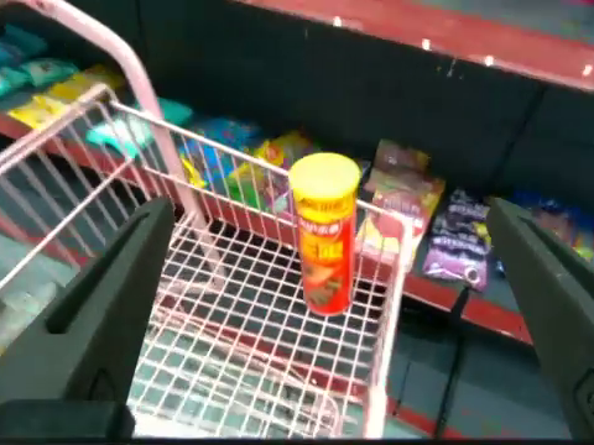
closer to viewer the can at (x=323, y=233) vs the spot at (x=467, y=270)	The can at (x=323, y=233).
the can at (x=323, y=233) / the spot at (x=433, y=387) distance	748 millimetres.
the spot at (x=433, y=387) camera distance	972 millimetres.
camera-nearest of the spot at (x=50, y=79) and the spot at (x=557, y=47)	The spot at (x=557, y=47).
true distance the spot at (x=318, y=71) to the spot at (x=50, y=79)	687 millimetres.
